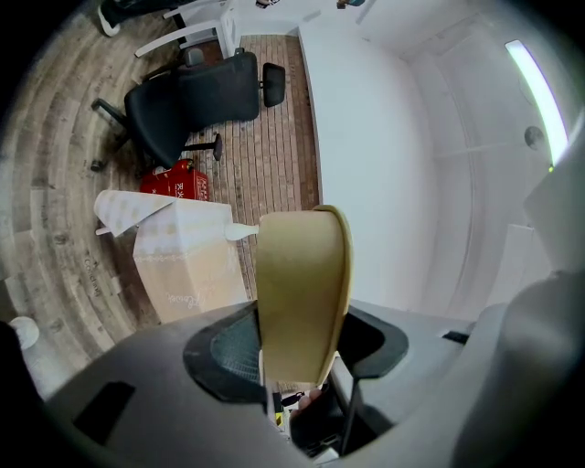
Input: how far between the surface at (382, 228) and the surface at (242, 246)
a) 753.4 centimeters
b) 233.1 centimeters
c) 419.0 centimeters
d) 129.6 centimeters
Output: d)
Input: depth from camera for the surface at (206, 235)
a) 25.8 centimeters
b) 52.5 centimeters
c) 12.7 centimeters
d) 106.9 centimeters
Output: b)
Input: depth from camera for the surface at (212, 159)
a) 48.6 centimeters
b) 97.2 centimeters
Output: b)
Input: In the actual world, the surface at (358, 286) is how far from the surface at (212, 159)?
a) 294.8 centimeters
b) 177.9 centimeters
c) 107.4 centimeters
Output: b)
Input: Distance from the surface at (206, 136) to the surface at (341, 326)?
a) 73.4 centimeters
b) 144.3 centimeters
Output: b)
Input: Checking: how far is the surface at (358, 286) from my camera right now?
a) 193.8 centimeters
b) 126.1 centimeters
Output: b)
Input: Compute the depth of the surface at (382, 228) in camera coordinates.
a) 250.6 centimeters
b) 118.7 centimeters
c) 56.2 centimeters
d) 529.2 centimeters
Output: b)
